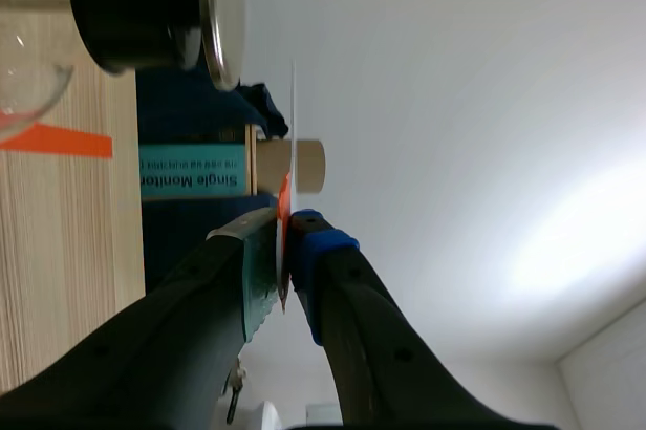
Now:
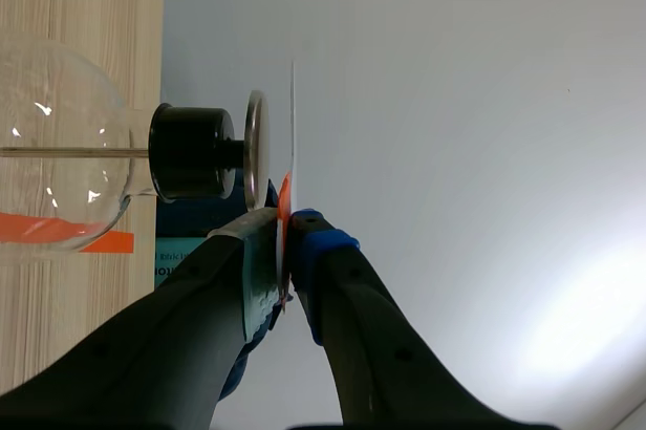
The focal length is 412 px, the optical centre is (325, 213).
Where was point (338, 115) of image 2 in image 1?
[340, 14]
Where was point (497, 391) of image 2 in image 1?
[487, 304]
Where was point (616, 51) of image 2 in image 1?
out of view
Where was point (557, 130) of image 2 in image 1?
[581, 36]
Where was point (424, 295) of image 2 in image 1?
[423, 211]
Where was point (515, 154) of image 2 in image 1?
[532, 63]
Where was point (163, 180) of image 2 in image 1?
[97, 41]
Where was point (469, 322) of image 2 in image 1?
[466, 239]
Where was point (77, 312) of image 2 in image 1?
[48, 219]
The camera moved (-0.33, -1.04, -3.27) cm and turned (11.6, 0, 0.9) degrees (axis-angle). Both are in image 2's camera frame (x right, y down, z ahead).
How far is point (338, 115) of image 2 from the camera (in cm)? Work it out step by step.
Same point in image 1: (340, 14)
Lens distortion: small
Corrected for the turn = (340, 14) rotated by (-11.6, 0, -0.9) degrees = (337, 109)
Disparity in y = 109 - 115 = -6 px, too small to triangulate
Depth by eye ≈ 93.1 cm
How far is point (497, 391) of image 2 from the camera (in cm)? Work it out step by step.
Same point in image 1: (487, 304)
Lens distortion: small
Corrected for the turn = (487, 304) rotated by (-11.6, 0, -0.9) degrees = (500, 394)
Disparity in x = 500 - 497 = 3 px, too small to triangulate
Depth by eye ≈ 172.4 cm
